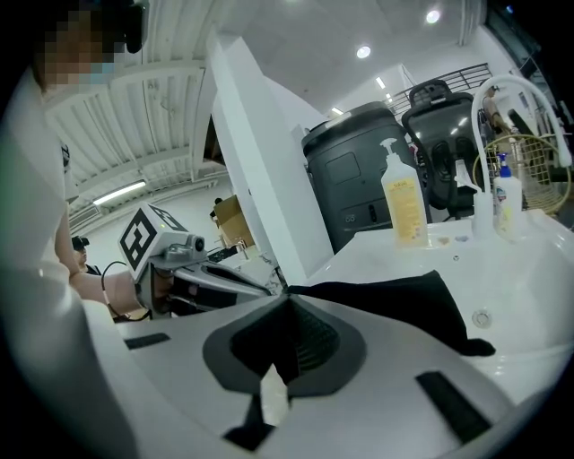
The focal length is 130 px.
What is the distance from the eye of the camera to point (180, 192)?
2922mm

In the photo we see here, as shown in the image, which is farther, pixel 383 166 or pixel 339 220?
pixel 339 220

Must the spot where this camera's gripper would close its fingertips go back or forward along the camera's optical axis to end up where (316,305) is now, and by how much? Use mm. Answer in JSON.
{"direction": "back", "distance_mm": 18}

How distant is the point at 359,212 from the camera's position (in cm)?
63.8

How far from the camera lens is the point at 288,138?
0.645 meters

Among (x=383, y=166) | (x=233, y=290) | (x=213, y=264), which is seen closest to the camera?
(x=233, y=290)

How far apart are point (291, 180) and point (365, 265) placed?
48.0 cm

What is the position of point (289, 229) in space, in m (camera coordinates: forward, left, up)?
(0.587, 0.001, 0.000)

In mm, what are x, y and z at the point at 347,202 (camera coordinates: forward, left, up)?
(661, -299, 143)

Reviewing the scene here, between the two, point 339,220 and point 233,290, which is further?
point 339,220

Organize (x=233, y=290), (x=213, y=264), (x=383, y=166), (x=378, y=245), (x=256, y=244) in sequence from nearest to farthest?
(x=233, y=290), (x=213, y=264), (x=378, y=245), (x=383, y=166), (x=256, y=244)

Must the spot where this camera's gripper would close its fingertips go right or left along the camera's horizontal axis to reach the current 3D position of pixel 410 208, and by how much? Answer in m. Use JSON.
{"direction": "right", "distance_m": 0.326}

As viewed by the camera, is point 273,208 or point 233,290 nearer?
point 233,290

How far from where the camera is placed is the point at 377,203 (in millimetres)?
575

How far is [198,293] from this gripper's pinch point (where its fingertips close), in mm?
81

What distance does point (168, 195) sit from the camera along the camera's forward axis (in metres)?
2.715

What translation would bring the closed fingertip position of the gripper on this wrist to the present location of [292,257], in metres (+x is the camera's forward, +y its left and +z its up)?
(0.534, -0.023, -0.081)

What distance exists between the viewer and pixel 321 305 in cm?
8.9

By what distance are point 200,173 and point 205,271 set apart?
3.930 metres

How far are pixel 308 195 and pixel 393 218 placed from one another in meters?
0.421

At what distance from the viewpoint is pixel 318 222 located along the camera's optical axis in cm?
70.3

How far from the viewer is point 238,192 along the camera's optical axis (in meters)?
1.504

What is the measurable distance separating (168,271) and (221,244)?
6.454 ft

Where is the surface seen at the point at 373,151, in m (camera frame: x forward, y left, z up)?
(0.514, -0.386, 0.359)

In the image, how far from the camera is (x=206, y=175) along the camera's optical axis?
3152 millimetres

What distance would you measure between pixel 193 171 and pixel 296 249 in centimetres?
345.3

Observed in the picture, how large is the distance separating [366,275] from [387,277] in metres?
0.054
